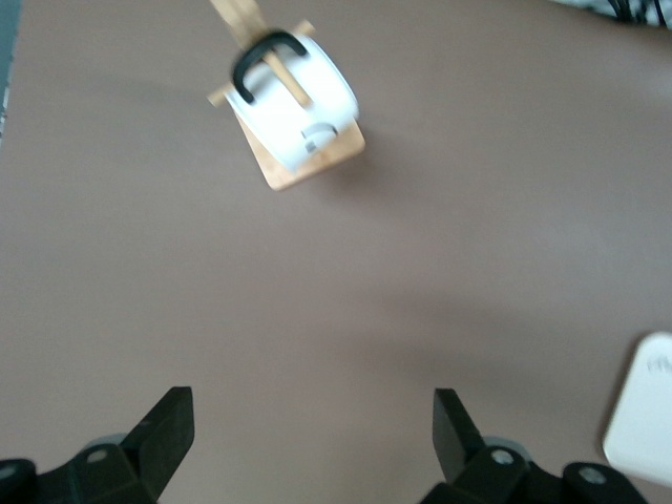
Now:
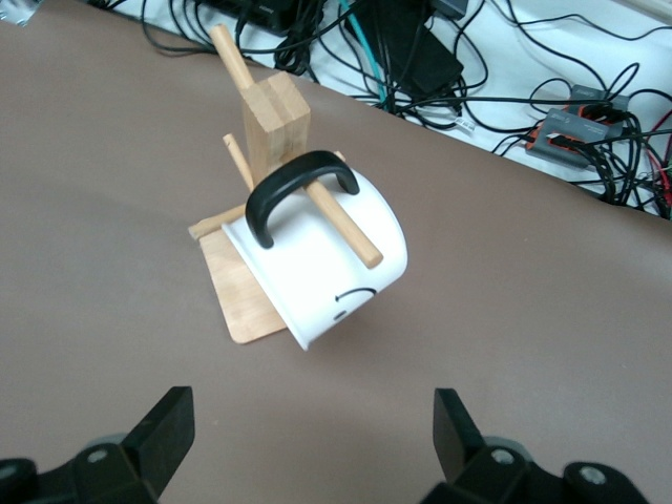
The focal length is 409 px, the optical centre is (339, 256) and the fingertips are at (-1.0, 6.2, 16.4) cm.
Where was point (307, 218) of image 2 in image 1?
[275, 79]
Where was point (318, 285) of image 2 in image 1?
[287, 125]
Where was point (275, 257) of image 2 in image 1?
[258, 110]
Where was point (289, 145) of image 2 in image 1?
[250, 26]
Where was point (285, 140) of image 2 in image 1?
[244, 24]
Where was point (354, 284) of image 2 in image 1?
[312, 122]
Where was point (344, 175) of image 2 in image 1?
[292, 43]
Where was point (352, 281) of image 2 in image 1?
[310, 121]
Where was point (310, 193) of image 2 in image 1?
[266, 60]
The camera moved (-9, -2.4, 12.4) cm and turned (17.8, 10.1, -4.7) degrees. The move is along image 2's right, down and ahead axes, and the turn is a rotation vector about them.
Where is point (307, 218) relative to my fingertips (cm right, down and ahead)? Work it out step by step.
In image 1: (275, 79)
Lens distortion: small
With the camera's turn undone = (275, 79) rotated by (-17.8, -10.1, 4.7) degrees = (216, 205)
Parallax in x = 216 − 307 = -91 px
Pixels from centre = 216 − 339 = -123 px
Depth = (focal length × move right − pixels from centre × move ahead) ÷ parallax = (409 × (-9) − (-123) × 12.4) ÷ (-91) = (-3681 − (-1525.2)) ÷ (-91) = -2155.8 ÷ (-91) = 23.7 cm
Right of the camera = (x − centre x) × depth ÷ focal length = (307 − 339) × 23.7 ÷ 409 = -1.9 cm
Down from the camera = (y − centre y) × depth ÷ focal length = (218 − 256) × 23.7 ÷ 409 = -2.2 cm
From the fingertips = (right, down, depth) − fingertips = (-1.9, -2.2, 23.7) − (-1.0, 6.2, 16.4) = (-0.9, -8.4, 7.3) cm
Would the fingertips close on that exact spot? no
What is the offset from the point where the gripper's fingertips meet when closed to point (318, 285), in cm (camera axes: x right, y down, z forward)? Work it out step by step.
In image 1: (287, 125)
Lens distortion: small
With the camera's turn undone = (287, 125) rotated by (-17.8, -10.1, 4.7) degrees = (221, 248)
Parallax in x = 221 − 318 = -97 px
Pixels from centre = 221 − 339 = -118 px
Depth = (focal length × move right − pixels from centre × move ahead) ÷ parallax = (409 × (-9) − (-118) × 12.4) ÷ (-97) = (-3681 − (-1463.2)) ÷ (-97) = -2217.8 ÷ (-97) = 22.9 cm
Right of the camera = (x − centre x) × depth ÷ focal length = (318 − 339) × 22.9 ÷ 409 = -1.2 cm
Down from the camera = (y − centre y) × depth ÷ focal length = (285 − 256) × 22.9 ÷ 409 = 1.6 cm
From the fingertips = (right, down, depth) − fingertips = (-1.2, 1.6, 22.9) − (-1.0, 6.2, 16.4) = (-0.2, -4.6, 6.5) cm
Would the fingertips close on that exact spot? no
